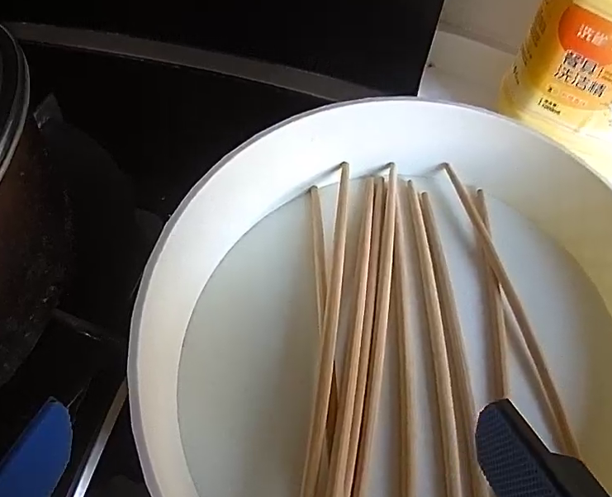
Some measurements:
<question>Give the depth of the round white basin located at 158,286 relative to the camera.</question>
<answer>21.1 cm</answer>
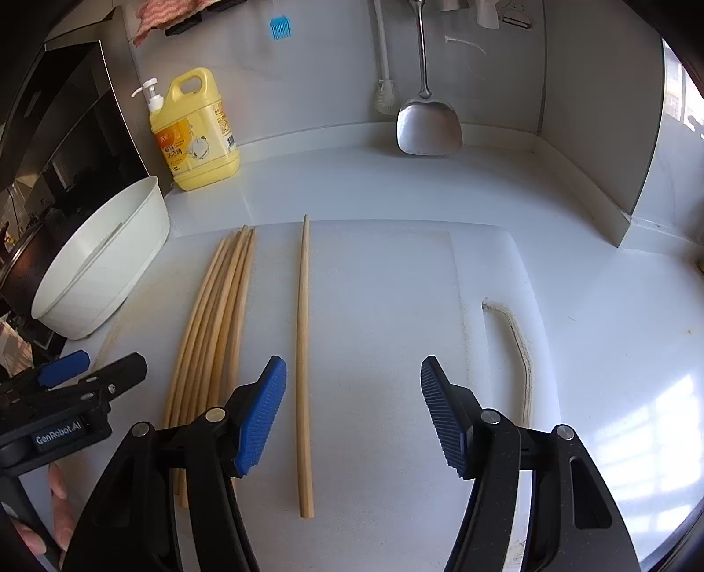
<question>Give the depth of the spatula located at 429,123 relative to the camera.</question>
<answer>30.7 cm</answer>
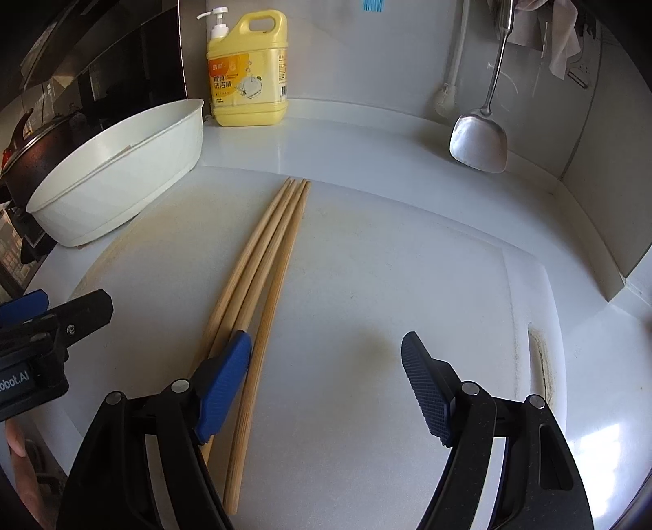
<question>Give the depth of the yellow detergent jug located at 248,77 relative to the camera.</question>
<answer>29.2 cm</answer>
